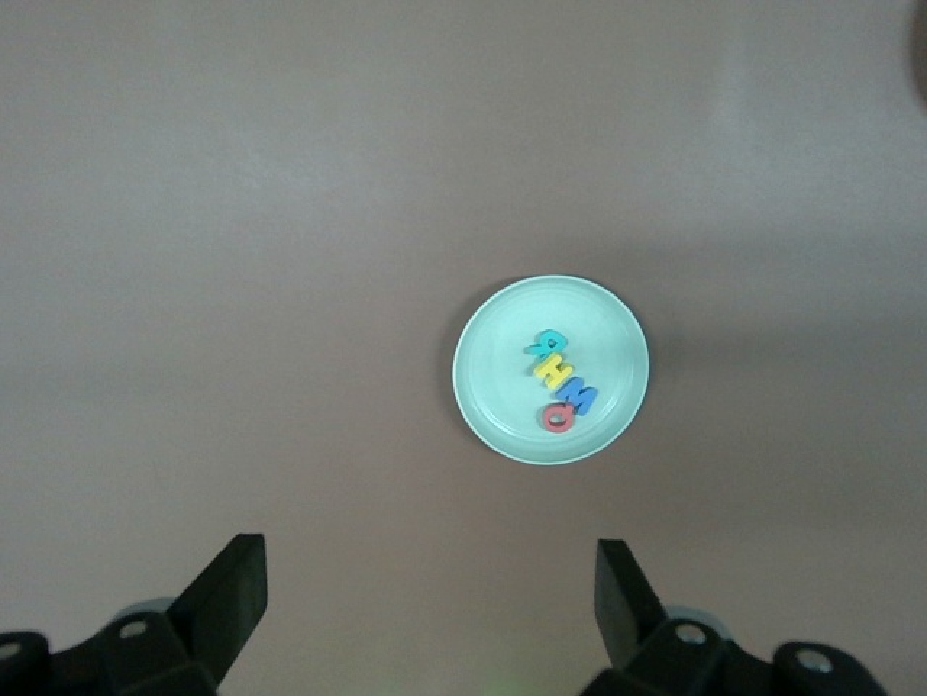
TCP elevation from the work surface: 16.9 inches
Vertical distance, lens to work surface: 22.6 inches
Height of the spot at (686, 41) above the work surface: 0.0 inches
